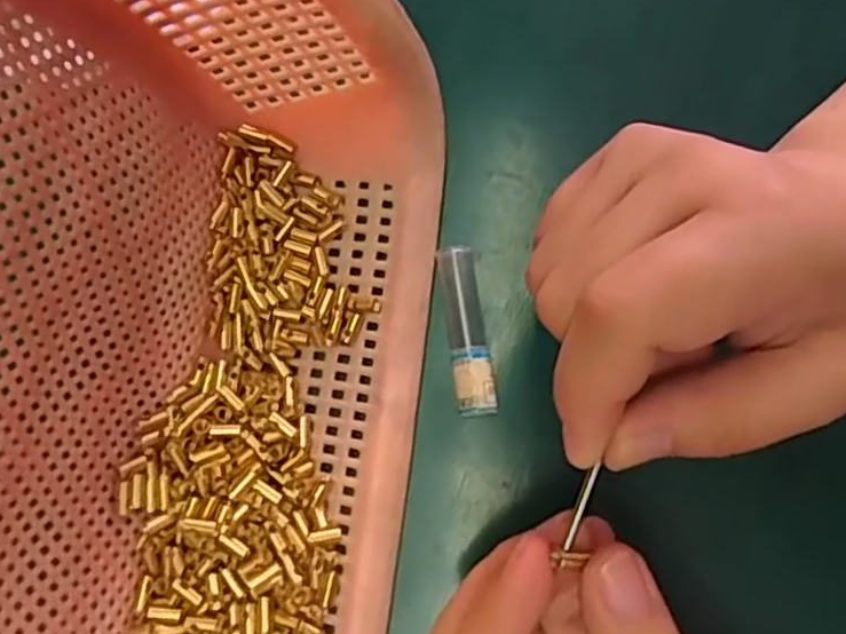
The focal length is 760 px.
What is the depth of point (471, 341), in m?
0.247
